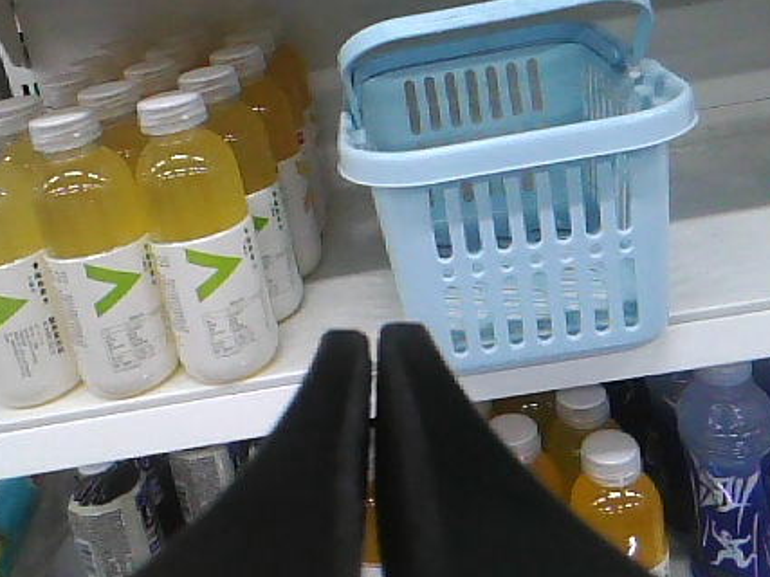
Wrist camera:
1. What's the actual width across the basket? Tell me briefly.
The basket measures 157 mm across.
2. Camera distance of the basket? Tell me briefly.
From where the picture was taken, the basket is about 486 mm away.
3. Estimate depth: the handle near [545, 2]. Tell me briefly.
The depth of the handle near [545, 2] is 465 mm.
